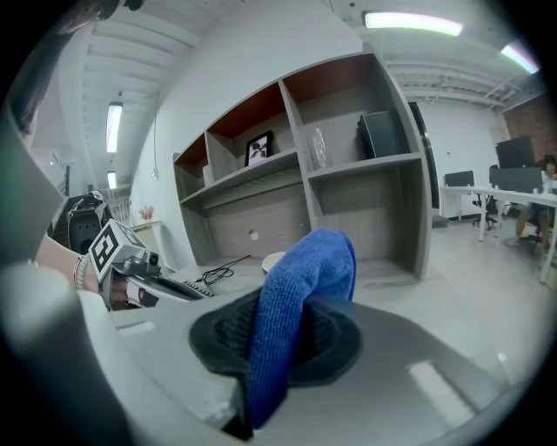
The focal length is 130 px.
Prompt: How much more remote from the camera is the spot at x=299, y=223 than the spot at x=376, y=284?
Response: 8.1 inches.

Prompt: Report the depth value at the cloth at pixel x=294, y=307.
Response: 2.7 inches.

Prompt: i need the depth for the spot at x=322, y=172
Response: 10.3 inches.

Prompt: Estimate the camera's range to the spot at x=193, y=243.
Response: 23.9 inches.

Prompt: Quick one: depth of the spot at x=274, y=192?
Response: 18.7 inches.

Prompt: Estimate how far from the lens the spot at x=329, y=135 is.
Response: 13.7 inches.

